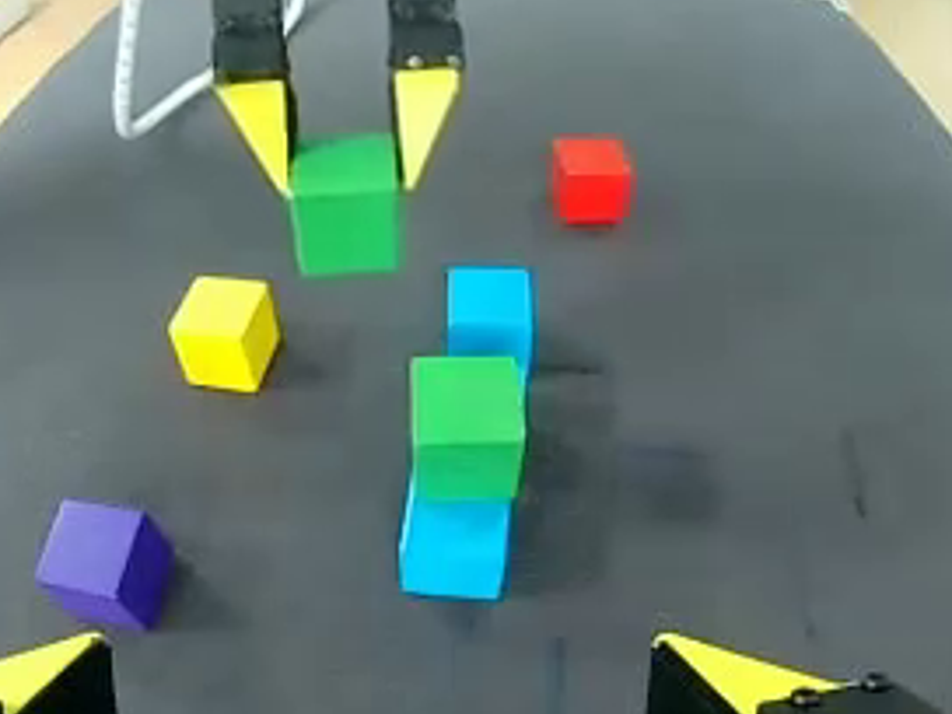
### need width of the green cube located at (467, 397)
2.8 centimeters

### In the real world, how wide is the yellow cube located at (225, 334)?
4.1 centimeters

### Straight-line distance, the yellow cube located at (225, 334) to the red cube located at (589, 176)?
17.6 centimeters

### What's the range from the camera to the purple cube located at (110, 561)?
20.2 centimeters

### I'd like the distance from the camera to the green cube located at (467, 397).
19.7 centimeters

